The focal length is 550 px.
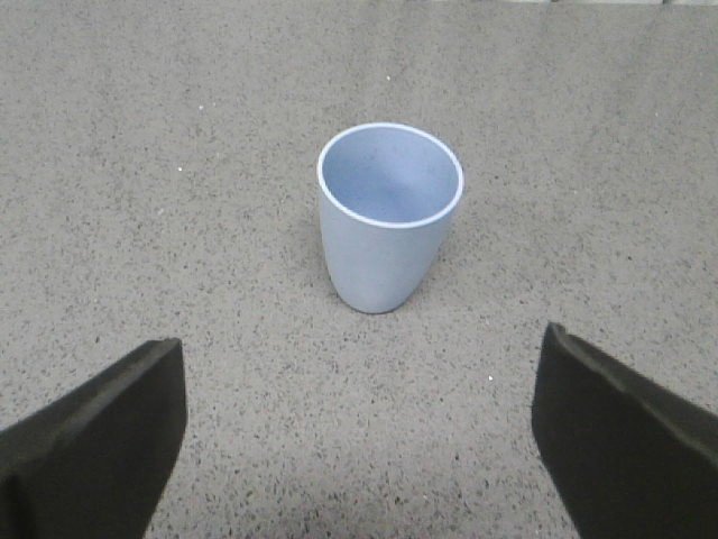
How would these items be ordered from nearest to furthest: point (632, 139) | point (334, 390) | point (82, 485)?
point (82, 485) → point (334, 390) → point (632, 139)

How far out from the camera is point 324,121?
474mm

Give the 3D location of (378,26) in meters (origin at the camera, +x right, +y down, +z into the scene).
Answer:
(0.019, -0.225, 0.571)

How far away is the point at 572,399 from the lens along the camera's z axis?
9.4 centimetres

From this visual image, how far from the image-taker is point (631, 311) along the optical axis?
0.378m

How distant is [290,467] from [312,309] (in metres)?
0.099

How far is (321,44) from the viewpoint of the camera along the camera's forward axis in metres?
0.543

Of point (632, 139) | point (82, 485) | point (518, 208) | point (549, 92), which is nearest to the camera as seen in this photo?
point (82, 485)

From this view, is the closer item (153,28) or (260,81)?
(260,81)

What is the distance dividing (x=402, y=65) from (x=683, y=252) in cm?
29.3

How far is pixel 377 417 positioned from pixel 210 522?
0.102m

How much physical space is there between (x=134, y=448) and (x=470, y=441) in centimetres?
26.2

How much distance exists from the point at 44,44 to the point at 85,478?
545mm

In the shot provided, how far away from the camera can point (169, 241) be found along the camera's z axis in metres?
0.383

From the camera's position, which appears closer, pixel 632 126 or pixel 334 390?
pixel 334 390

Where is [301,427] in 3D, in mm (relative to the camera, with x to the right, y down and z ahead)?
(-33, 103, 312)

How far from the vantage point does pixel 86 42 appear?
0.514 meters

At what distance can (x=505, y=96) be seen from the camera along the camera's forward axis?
0.516 m

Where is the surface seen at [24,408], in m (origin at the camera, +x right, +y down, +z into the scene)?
(-0.185, 0.090, 0.305)

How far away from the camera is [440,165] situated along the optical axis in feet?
1.028

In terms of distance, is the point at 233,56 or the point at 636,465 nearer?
the point at 636,465

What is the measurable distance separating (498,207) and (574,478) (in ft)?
1.150

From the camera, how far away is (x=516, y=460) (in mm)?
310
